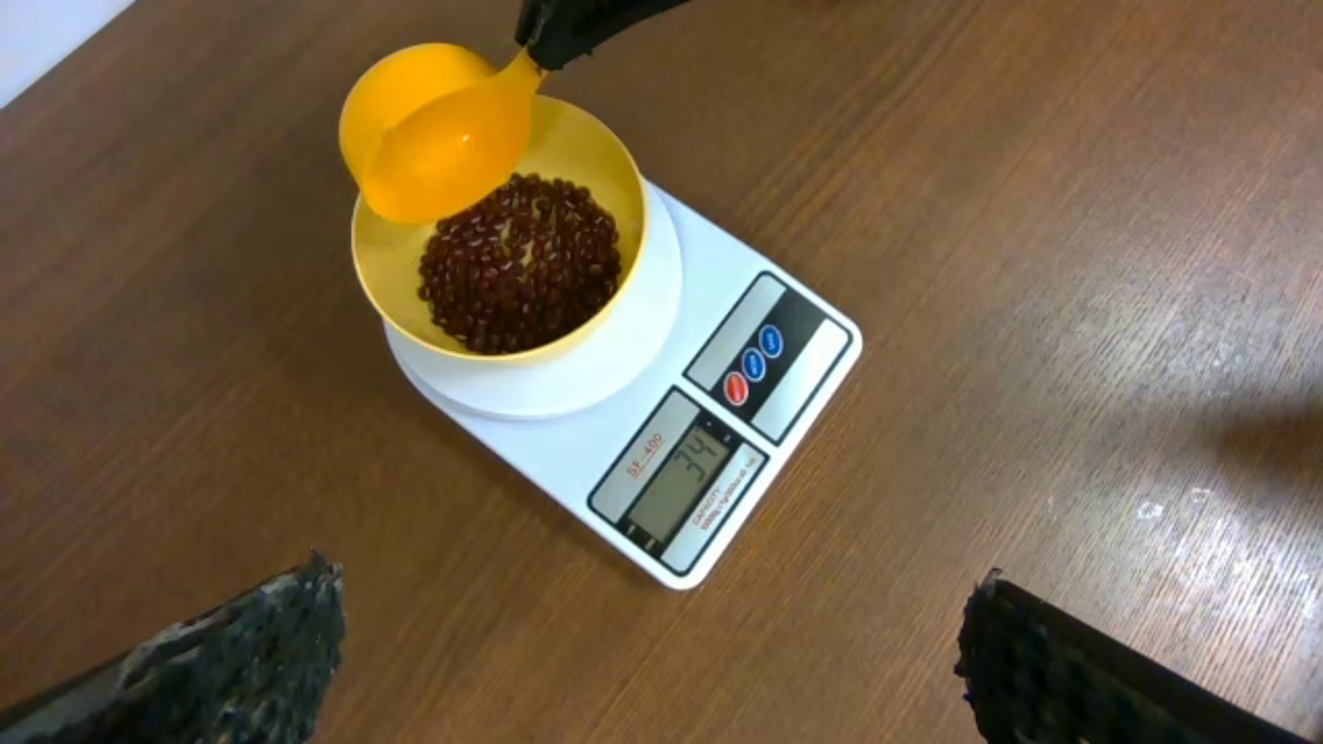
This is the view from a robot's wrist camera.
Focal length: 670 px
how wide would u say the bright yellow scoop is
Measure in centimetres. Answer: 6.5 cm
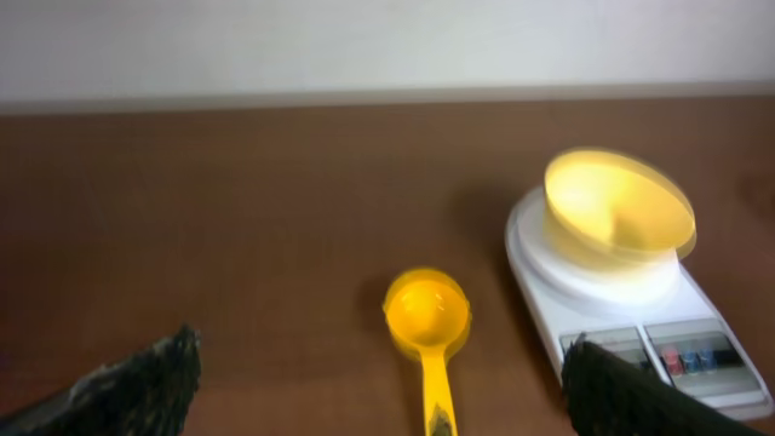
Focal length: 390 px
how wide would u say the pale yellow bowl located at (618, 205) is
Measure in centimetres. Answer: 12.4 cm
